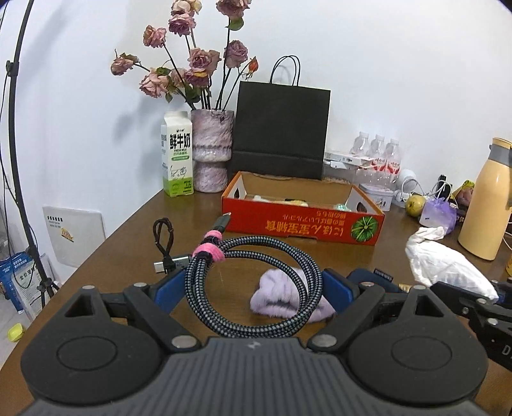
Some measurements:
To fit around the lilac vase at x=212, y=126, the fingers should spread 11 cm.
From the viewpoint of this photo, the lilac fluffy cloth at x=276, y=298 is 25 cm away.
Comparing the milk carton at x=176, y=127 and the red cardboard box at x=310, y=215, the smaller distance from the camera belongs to the red cardboard box.
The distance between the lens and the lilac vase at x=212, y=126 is 60 cm.
